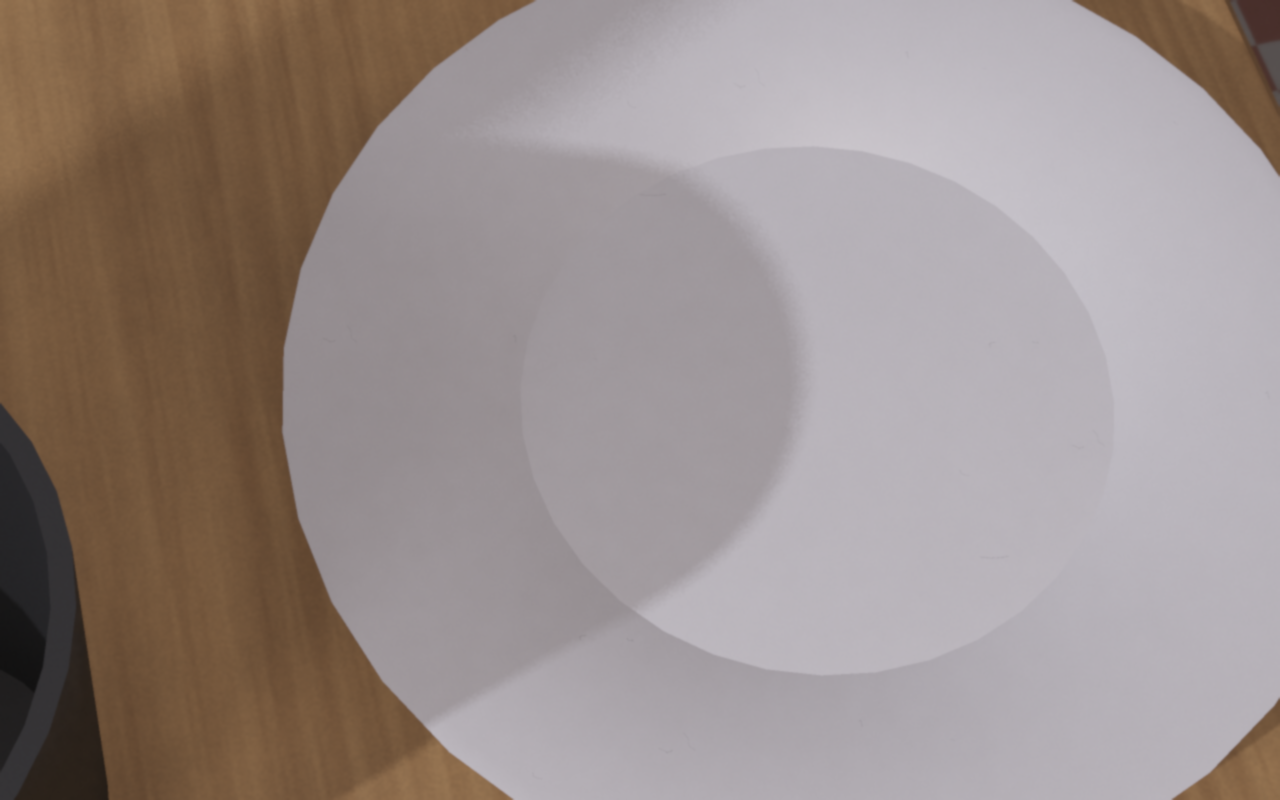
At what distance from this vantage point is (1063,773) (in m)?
0.319

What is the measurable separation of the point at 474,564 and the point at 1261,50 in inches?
48.59

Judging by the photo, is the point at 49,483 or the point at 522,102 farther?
the point at 522,102

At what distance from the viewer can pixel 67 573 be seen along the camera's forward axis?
256 mm

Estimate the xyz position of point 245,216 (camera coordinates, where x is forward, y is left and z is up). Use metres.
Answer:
(0.377, 0.069, 0.032)

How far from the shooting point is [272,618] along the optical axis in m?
0.343

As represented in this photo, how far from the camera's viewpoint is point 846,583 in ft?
1.123

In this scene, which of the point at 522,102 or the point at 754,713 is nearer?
the point at 754,713

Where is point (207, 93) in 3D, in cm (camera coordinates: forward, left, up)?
(38.9, 7.8, 5.6)

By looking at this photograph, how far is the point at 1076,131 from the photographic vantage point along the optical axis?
14.73 inches

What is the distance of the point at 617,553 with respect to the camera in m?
0.344

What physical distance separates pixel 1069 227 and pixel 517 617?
0.391 feet

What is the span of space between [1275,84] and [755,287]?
116.7cm

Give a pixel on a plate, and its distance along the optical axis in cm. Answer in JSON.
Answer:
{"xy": [803, 405], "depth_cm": 35.7}

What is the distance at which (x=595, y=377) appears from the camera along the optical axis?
0.359m

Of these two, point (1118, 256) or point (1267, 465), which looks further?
point (1118, 256)

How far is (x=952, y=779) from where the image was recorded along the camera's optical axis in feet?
1.049

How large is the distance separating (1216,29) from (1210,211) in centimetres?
5.1
